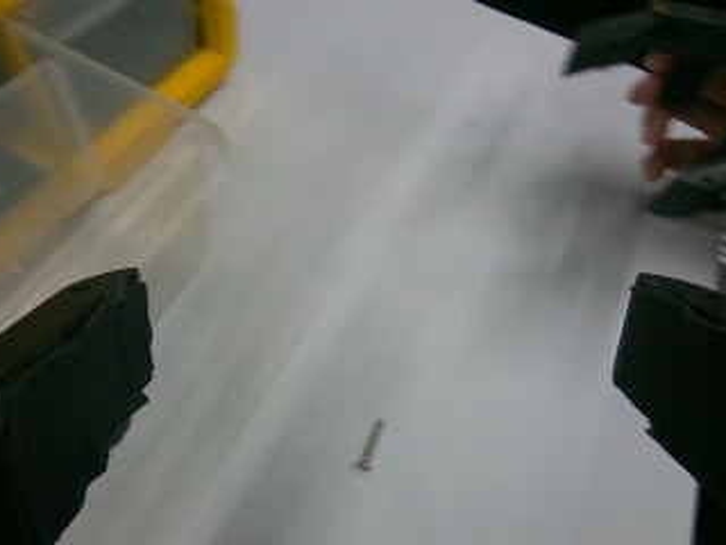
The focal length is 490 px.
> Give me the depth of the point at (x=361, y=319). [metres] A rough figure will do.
0.26 m
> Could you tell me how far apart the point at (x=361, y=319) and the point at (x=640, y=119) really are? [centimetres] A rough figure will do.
28 cm
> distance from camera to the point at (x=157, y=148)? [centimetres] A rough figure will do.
19 cm
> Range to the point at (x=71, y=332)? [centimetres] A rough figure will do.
7 cm
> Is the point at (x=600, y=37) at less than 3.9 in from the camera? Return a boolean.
false
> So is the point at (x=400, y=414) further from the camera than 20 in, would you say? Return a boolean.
false
